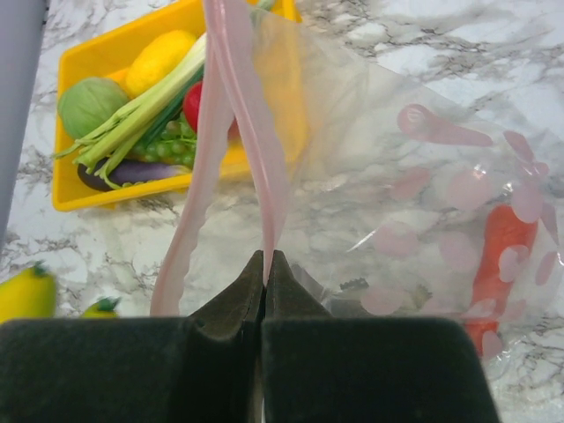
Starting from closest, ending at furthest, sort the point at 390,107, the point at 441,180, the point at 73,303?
the point at 441,180, the point at 390,107, the point at 73,303

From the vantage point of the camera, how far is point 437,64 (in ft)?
1.218

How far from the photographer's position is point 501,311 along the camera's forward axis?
0.313m

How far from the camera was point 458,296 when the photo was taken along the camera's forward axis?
0.319 m

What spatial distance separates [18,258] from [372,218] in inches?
23.15

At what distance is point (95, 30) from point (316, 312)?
0.698 metres

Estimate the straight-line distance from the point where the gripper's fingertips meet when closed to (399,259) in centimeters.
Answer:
23.1

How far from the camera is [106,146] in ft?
1.407

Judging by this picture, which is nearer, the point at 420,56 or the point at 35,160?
the point at 420,56

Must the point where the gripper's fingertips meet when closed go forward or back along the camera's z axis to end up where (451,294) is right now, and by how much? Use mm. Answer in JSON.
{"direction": "forward", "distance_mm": 172}

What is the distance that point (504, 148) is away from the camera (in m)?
0.331

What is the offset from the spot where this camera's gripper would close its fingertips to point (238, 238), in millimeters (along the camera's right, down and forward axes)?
(-51, 11, 280)

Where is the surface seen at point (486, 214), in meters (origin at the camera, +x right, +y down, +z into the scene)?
(0.188, 0.001, 0.318)

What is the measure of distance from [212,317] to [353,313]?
28.7 centimetres

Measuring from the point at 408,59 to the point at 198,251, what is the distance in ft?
1.114

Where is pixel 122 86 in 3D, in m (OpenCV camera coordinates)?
(-0.252, -0.198, 0.535)

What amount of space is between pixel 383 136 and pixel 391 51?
0.108 meters

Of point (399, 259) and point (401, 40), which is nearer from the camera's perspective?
point (399, 259)

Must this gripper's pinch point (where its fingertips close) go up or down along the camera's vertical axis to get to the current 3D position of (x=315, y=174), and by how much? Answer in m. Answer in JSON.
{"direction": "up", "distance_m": 0.061}

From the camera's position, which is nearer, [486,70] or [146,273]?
[486,70]

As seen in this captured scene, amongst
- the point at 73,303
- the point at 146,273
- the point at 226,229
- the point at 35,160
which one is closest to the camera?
the point at 226,229

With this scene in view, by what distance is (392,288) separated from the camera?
341 mm

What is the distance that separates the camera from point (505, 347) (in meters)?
0.312

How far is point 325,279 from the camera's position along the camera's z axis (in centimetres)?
36.3

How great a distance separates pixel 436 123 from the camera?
354mm

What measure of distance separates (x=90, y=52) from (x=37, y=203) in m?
0.269

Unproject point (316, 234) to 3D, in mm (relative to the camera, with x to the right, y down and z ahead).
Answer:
(35, 23, 375)
